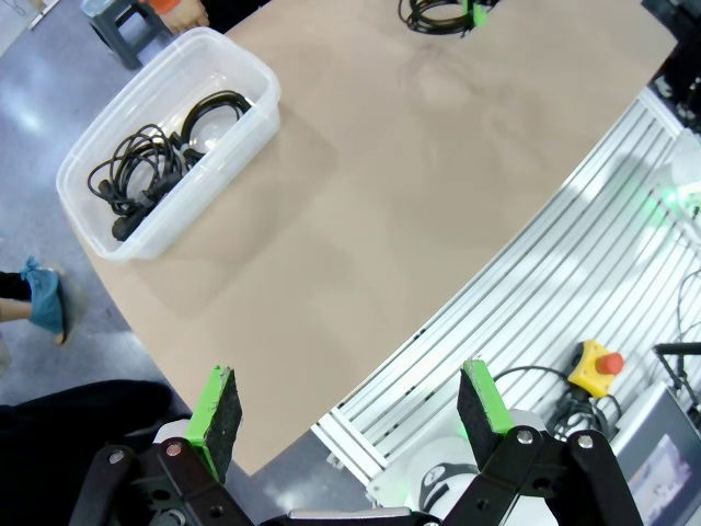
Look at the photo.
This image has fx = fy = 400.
1. In this picture, how far from the camera is the spot at pixel column 663, row 157 in cm? Answer in JSON.
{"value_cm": 66.5}
2. How far are the spot at pixel column 613, row 397 and the spot at pixel column 464, row 461 from each other in cm? Answer in JSON.
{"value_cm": 34.5}
3. how far is the spot at pixel column 663, row 157 from the spot at pixel column 595, row 388 in real life
Report lengths in cm. Answer in JSON.
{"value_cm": 54.8}
4. The spot at pixel column 645, row 184 and the spot at pixel column 158, row 47: distance in cm? Answer in JSON.
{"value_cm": 215.6}
5. Report the depth value at the spot at pixel column 227, row 317. Report lengths in cm. Answer in JSON.
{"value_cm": 54.1}
6. Verify: the spot at pixel column 595, row 388 has smaller depth from the camera than the spot at pixel column 158, row 47. Answer in JSON.
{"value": true}
